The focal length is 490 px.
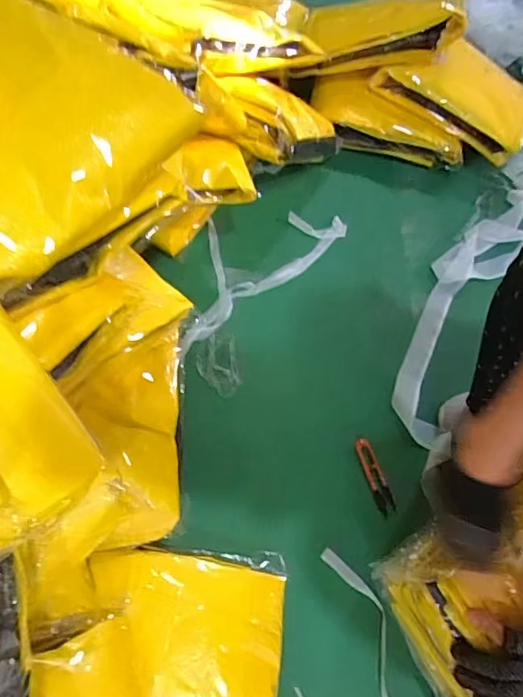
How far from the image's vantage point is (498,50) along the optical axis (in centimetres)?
117.1

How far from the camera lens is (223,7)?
85.6cm

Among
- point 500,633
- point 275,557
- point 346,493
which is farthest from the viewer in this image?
point 346,493

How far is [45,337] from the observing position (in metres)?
0.464

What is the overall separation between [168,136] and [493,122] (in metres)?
0.898

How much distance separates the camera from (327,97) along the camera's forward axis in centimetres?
102.7

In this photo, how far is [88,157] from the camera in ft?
1.323

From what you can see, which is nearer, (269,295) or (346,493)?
(346,493)

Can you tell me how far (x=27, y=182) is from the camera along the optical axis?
38.9 cm

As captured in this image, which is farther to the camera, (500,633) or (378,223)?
(378,223)

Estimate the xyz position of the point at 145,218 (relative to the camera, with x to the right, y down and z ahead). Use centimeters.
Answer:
(-11.8, -13.3, 48.3)

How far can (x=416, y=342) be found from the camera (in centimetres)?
91.1

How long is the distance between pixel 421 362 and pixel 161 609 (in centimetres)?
57.9

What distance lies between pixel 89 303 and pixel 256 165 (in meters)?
0.612

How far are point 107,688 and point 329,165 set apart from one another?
0.936 metres

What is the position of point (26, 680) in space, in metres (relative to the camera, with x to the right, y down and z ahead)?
(-0.167, 0.235, 0.343)

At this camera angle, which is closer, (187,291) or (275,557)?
(275,557)

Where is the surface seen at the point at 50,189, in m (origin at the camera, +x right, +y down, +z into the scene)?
(-0.178, -0.135, 0.396)

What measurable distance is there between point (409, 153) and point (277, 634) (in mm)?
914

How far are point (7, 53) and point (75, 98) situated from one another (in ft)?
0.256

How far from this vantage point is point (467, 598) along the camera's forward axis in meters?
0.559

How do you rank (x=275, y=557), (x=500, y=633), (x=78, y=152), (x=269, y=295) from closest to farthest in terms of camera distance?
(x=78, y=152) → (x=500, y=633) → (x=275, y=557) → (x=269, y=295)

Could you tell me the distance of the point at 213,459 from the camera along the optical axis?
82.1 cm
